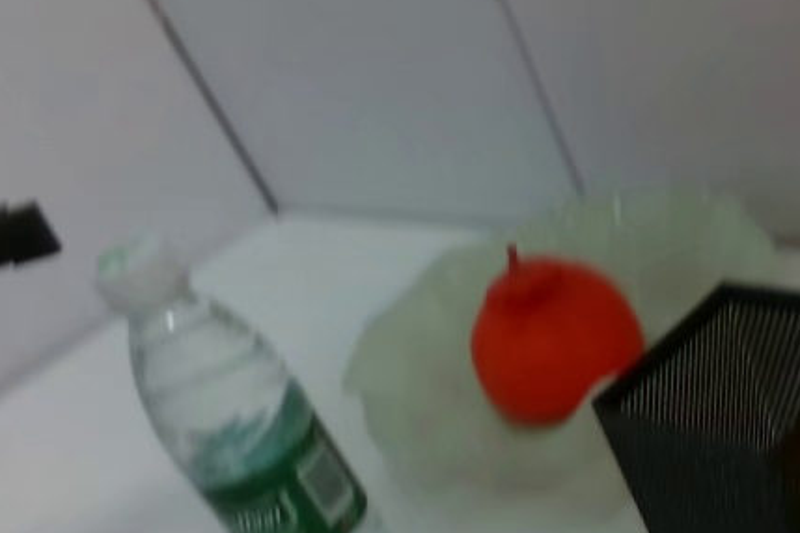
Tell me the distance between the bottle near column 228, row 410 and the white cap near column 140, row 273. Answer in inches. 2.5 inches
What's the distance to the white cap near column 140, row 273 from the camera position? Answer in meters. 0.427 meters
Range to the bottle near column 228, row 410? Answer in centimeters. 45.3 centimeters
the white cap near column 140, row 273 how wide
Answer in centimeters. 3.1 centimeters
